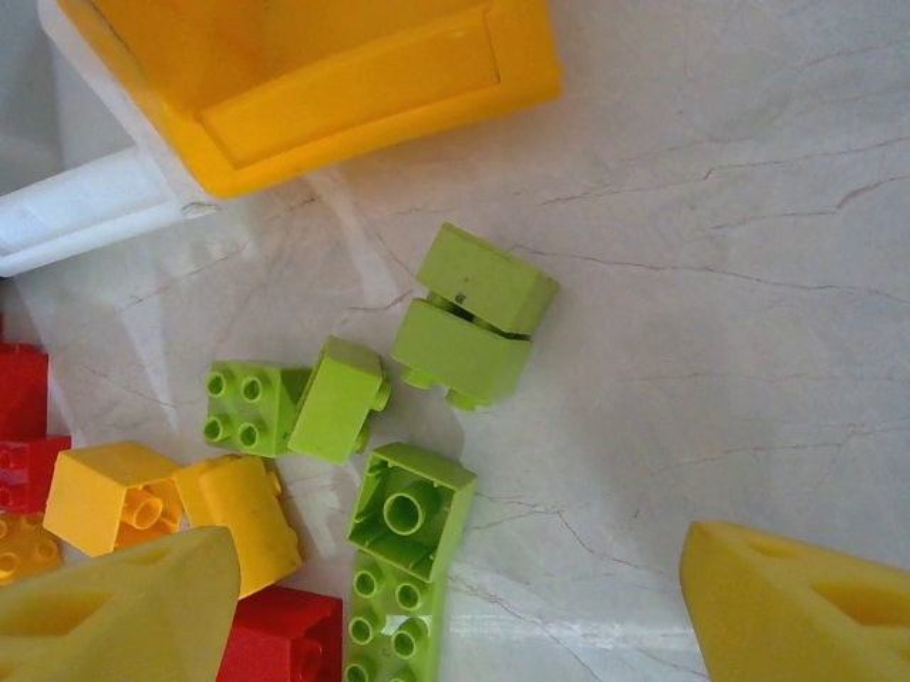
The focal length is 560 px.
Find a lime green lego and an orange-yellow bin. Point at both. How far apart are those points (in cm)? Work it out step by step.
Lime green lego: at (349, 387), depth ≈ 16.9 cm
Orange-yellow bin: at (266, 91), depth ≈ 16.2 cm
Offset across the image ≈ 9.0 cm
Depth offset = 16.9 − 16.2 = 0.7 cm
Total distance = √(offset across the image² + depth offset²) = √(9.0² + 0.7²) = 9.0 cm
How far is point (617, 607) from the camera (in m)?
0.170
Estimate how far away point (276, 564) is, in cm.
19.2
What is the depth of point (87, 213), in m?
0.203
